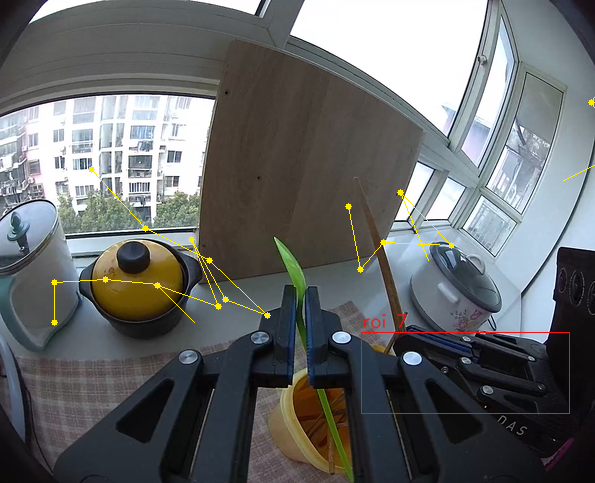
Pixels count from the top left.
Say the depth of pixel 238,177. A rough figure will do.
Roughly 34 cm.

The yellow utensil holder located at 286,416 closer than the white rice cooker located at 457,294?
yes

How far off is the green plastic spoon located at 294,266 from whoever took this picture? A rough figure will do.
The camera is 13 cm from the green plastic spoon located at 294,266.

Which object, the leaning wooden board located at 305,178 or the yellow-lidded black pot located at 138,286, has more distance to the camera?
The leaning wooden board is more distant.

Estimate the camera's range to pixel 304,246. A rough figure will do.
Looks like 50 cm.

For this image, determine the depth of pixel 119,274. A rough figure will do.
Around 23 cm.

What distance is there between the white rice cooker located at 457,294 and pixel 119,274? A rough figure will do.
About 62 cm, straight-line.

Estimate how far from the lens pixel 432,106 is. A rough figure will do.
That's 64 cm.

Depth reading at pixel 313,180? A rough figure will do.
Depth: 42 cm.

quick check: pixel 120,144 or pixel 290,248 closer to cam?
Pixel 120,144 is closer to the camera.

